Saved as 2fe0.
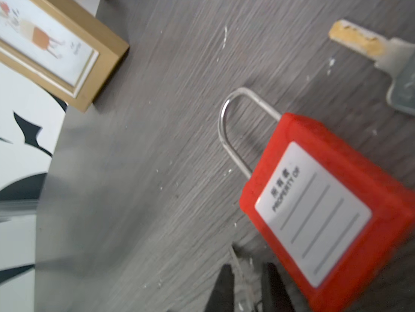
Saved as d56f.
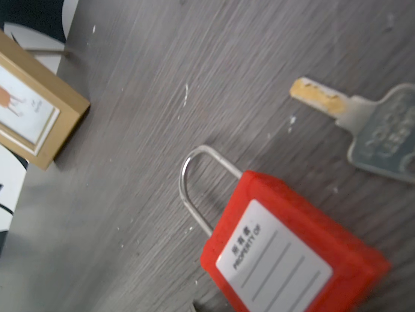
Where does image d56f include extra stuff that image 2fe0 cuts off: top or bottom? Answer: top
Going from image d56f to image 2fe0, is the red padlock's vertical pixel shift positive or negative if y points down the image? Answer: negative
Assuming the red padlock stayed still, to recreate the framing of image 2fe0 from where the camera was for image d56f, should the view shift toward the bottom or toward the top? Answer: toward the bottom
